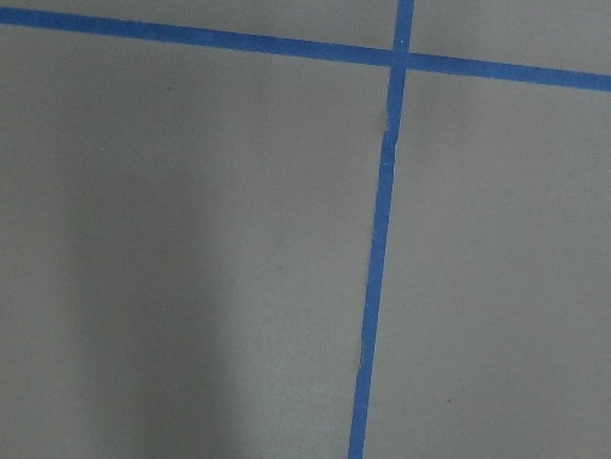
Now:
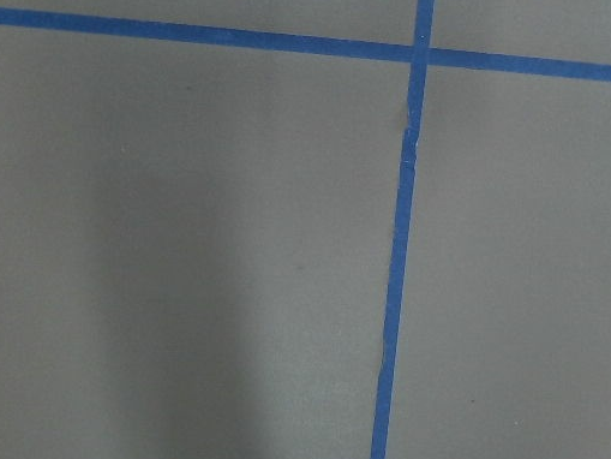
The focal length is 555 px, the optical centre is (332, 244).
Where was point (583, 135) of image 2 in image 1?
[558, 140]
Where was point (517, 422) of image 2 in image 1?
[493, 421]
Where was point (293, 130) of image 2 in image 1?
[273, 131]
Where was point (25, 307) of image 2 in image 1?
[1, 305]
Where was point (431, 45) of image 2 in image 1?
[410, 49]
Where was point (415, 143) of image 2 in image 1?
[395, 146]
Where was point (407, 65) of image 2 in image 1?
[387, 69]
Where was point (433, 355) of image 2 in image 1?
[411, 355]
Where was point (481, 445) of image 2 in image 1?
[457, 444]
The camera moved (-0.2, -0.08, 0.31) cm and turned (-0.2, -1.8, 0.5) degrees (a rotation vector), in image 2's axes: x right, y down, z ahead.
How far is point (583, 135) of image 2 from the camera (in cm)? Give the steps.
In image 1: (558, 140)
Lens distortion: small
Corrected for the turn = (558, 140) rotated by (0.2, 1.8, -0.5) degrees = (578, 135)
Disparity in x = 578 - 583 = -5 px, too small to triangulate
Depth by eye ≈ 35.2 cm
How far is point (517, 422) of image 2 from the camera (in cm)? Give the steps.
In image 1: (493, 421)
Lens distortion: small
Corrected for the turn = (493, 421) rotated by (0.2, 1.8, -0.5) degrees = (513, 419)
Disparity in x = 513 - 517 = -4 px, too small to triangulate
Depth by eye ≈ 37.8 cm
